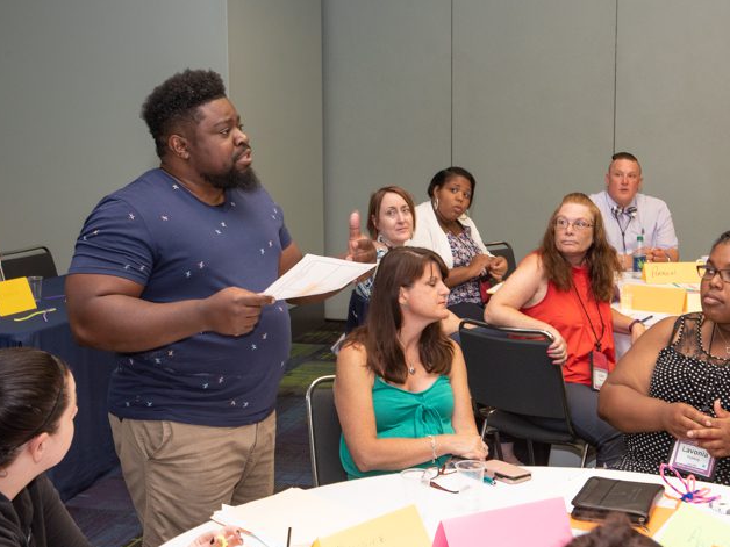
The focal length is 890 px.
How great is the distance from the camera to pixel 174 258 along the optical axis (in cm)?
225

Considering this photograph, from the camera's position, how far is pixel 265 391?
95.5 inches

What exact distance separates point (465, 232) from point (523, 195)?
1.85 metres

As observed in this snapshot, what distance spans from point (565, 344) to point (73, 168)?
3.99 meters

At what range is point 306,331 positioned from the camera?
750 cm

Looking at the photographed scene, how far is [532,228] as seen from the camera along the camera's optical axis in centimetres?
730

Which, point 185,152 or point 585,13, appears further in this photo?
point 585,13

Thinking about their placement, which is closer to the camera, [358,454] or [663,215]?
[358,454]

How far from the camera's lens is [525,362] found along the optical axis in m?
3.42

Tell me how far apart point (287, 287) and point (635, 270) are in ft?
11.9

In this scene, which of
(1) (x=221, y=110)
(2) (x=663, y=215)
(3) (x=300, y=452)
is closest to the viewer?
(1) (x=221, y=110)

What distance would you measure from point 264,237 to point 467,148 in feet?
16.7

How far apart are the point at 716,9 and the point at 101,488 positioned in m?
5.56

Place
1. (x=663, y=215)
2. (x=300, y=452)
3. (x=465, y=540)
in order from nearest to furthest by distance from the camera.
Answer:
1. (x=465, y=540)
2. (x=300, y=452)
3. (x=663, y=215)

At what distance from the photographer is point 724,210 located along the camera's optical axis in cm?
688

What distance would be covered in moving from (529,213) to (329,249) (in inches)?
69.1

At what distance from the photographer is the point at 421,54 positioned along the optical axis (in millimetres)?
7356

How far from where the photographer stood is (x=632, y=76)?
694 cm

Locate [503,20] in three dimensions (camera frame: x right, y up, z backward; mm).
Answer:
(1130, 2062, -7147)

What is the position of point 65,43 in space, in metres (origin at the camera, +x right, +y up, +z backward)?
(-2.05, 1.58, -6.14)

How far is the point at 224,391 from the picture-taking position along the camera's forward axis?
2.32 meters

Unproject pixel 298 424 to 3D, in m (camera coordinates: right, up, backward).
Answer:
(-0.39, -0.89, -5.22)

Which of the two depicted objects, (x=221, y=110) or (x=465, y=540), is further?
(x=221, y=110)
